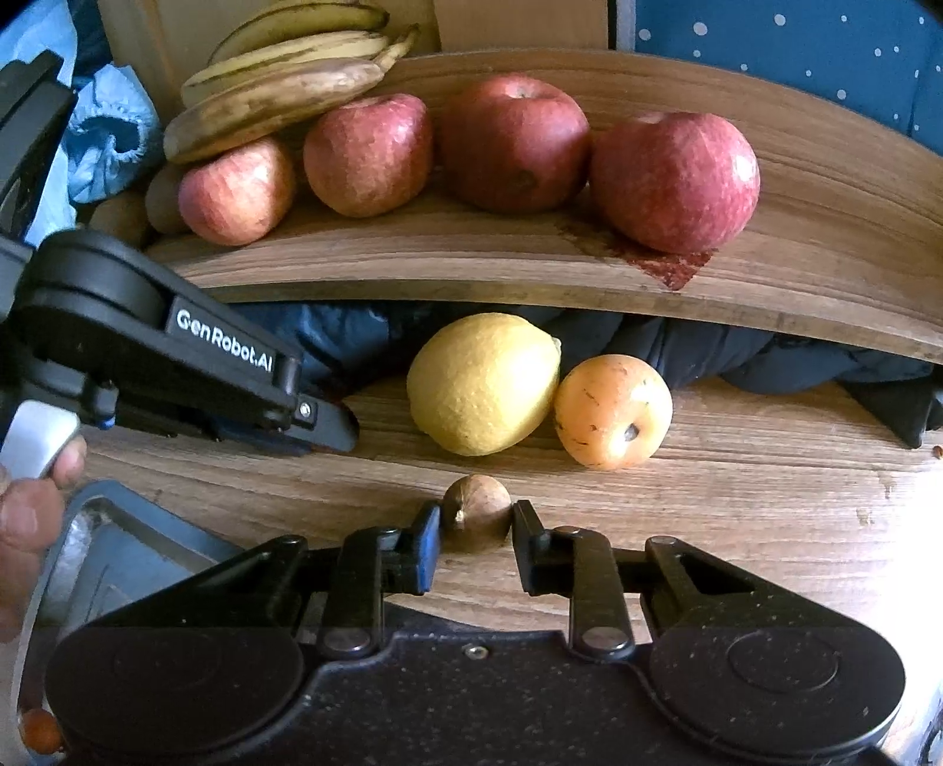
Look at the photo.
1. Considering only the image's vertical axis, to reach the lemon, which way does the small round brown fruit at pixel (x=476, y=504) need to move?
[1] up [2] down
1
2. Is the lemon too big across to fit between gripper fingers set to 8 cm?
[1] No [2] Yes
1
